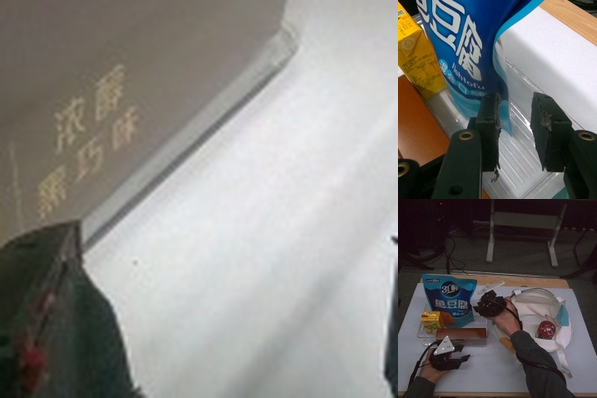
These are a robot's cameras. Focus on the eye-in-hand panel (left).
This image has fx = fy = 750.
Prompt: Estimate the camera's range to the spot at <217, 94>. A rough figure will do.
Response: I'd estimate 15 centimetres.

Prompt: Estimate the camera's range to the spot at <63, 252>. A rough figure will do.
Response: I'd estimate 9 centimetres.

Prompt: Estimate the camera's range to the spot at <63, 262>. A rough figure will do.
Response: I'd estimate 9 centimetres.

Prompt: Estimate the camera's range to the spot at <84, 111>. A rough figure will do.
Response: I'd estimate 11 centimetres.

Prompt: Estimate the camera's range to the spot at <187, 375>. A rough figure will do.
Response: I'd estimate 12 centimetres.

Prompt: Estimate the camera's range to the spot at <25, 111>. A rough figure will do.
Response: I'd estimate 10 centimetres.

